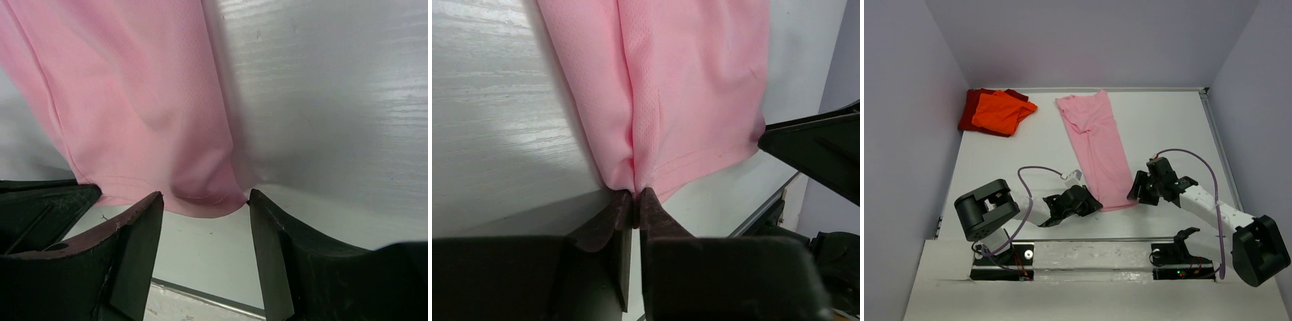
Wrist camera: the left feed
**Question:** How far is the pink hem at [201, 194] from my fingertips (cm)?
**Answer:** The pink hem at [201, 194] sits 1.6 centimeters from the gripper's fingertips.

